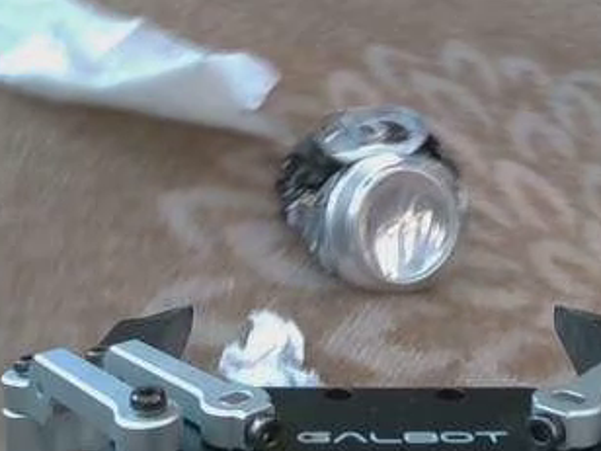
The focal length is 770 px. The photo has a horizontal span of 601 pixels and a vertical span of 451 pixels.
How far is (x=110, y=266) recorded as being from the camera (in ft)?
1.04

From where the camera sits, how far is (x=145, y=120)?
1.252 feet

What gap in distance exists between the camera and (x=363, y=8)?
509mm

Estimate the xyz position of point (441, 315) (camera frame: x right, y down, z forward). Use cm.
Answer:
(6.1, 3.8, 33.2)

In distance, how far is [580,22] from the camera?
22.15 inches

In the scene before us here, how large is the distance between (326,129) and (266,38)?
130 millimetres

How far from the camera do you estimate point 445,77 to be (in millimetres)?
470

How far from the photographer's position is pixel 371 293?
0.33 metres

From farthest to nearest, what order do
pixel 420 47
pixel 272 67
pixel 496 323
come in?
1. pixel 420 47
2. pixel 272 67
3. pixel 496 323

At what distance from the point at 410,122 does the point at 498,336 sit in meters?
0.11

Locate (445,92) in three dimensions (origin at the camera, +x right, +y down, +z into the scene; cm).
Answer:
(8.9, -8.1, 45.7)

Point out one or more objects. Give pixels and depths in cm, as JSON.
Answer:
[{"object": "can", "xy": [377, 209], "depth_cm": 31.4}, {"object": "paper scrap", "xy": [84, 49], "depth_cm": 39.6}]

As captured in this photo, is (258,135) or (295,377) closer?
(295,377)

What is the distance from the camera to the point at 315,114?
415 mm

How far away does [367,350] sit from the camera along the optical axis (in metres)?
0.31

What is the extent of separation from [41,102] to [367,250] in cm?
18.1

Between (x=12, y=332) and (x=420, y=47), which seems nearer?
(x=12, y=332)

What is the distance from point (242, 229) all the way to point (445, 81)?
19.1 centimetres
